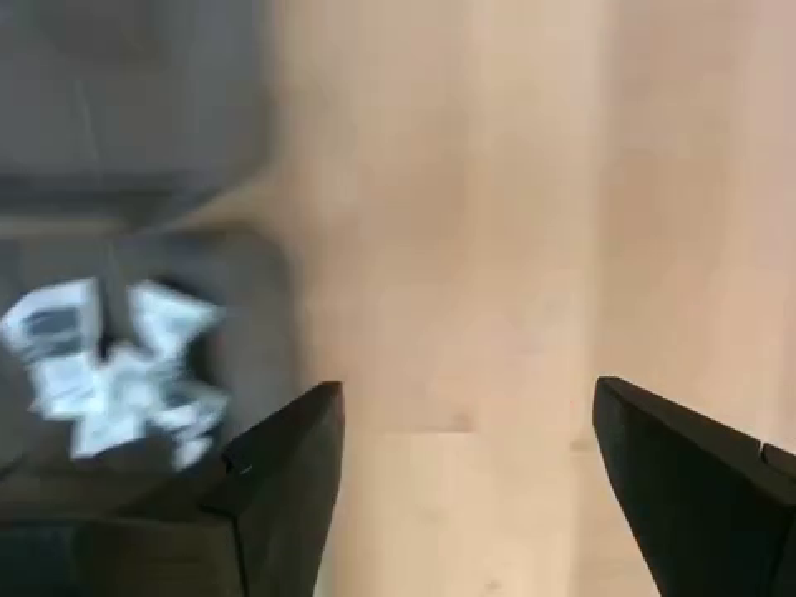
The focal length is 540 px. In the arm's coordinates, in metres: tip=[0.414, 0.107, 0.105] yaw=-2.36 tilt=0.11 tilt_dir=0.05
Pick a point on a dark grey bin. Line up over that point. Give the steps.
Dark grey bin: at (254, 332)
Where the gripper would land: (465, 280)
Offset right in the picture ≈ -0.088 m
Offset up in the picture ≈ -0.024 m
Picture right, in the arm's axes = (cos(yaw), sin(yaw)) = (cos(-2.36), sin(-2.36)) = (-0.710, -0.704)
Picture up, in the arm's axes = (-sin(yaw), cos(yaw)) = (0.704, -0.710)
Move = offset right × picture right + offset up × picture up = -0.088 × (-0.710, -0.704) + (-0.024) × (0.704, -0.710) = (0.046, 0.079) m
Target = tip + move = (0.414, 0.107) + (0.046, 0.079) = (0.460, 0.186) m
Distance to move = √(0.046² + 0.079²) = 0.091 m
Lined up before the move (within 0.02 m)? 0.091 ≥ 0.02, so no
